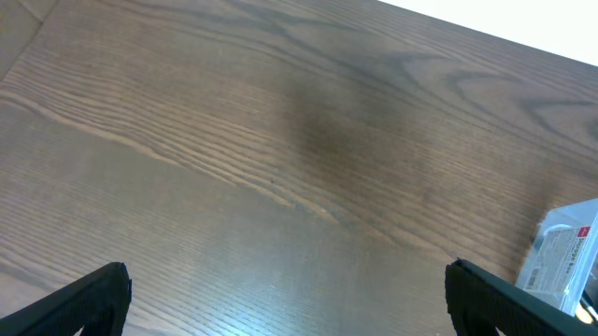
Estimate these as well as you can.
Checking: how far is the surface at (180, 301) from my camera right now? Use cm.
The surface at (180, 301) sits about 36 cm away.

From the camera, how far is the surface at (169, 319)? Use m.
Around 0.35 m.

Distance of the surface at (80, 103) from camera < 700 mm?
Yep.

